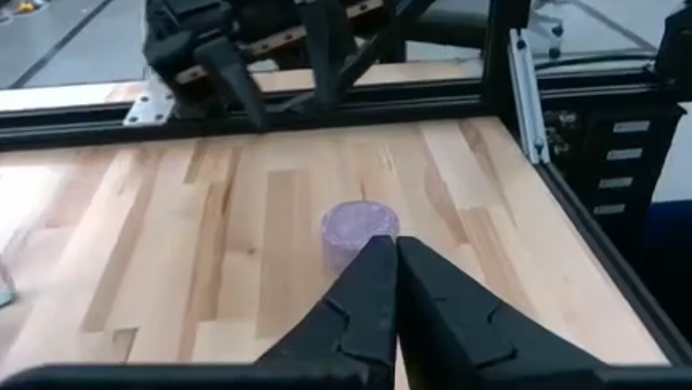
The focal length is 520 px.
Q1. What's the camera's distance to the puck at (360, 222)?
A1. 410 mm

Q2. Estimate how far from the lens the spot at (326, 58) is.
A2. 360 mm

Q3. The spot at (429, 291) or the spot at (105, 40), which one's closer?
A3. The spot at (429, 291)

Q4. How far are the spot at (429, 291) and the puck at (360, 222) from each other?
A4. 330 mm

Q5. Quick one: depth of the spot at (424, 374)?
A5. 81 mm

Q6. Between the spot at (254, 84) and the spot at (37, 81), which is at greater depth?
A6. The spot at (37, 81)

